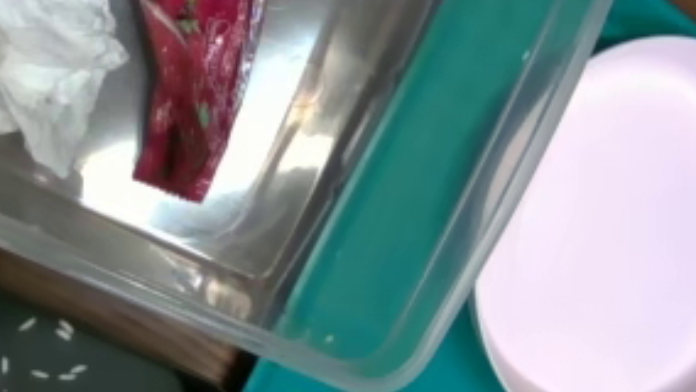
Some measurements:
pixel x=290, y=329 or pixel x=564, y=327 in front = pixel x=290, y=329
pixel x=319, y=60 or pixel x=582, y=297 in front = pixel x=319, y=60
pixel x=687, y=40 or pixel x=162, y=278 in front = pixel x=162, y=278
